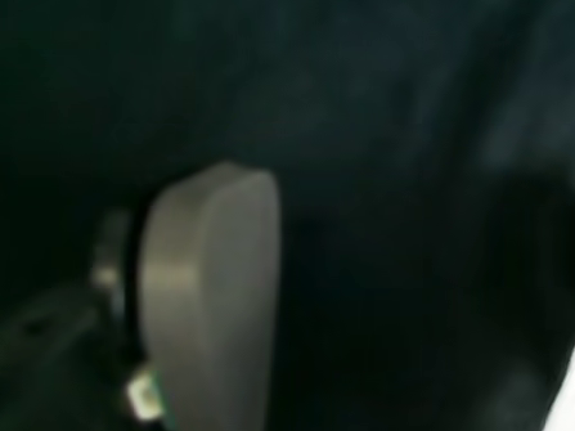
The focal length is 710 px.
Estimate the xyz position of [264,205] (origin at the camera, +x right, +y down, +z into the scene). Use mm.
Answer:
(-3, -1, 108)

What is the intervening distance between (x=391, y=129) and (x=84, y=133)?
7.4 cm

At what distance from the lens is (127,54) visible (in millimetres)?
166

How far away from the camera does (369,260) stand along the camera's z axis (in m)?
0.140

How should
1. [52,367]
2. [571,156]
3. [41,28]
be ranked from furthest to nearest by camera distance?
1. [41,28]
2. [571,156]
3. [52,367]

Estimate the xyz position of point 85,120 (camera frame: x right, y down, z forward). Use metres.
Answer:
(-0.043, -0.021, 0.170)

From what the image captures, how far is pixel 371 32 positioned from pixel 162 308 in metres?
0.072

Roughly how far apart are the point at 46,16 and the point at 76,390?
116mm

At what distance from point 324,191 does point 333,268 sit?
0.016 metres

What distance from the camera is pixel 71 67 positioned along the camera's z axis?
0.172 m

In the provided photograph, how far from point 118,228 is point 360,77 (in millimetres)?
60

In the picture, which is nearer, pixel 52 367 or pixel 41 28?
pixel 52 367

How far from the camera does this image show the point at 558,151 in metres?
0.122

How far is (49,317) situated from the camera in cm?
8.9

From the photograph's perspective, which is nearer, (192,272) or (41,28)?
(192,272)

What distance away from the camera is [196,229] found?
87 mm

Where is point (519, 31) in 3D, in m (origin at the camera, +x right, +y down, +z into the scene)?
(0.042, -0.033, 0.124)

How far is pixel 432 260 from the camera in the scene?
0.439 feet

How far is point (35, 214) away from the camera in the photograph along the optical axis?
6.84 inches

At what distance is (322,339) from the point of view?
145mm

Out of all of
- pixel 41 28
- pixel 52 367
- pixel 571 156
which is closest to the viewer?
pixel 52 367

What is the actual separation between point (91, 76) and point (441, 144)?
0.275 ft
